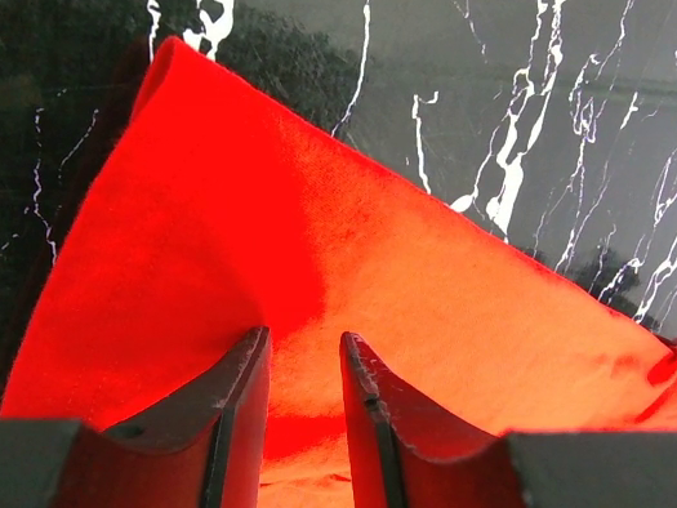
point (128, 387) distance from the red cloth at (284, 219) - 0.06 metres
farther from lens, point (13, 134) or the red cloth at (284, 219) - The red cloth at (284, 219)
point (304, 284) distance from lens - 0.15 metres
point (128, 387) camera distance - 0.13 metres
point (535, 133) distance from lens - 0.20 metres
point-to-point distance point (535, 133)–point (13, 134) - 0.18 metres
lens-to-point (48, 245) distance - 0.11 metres
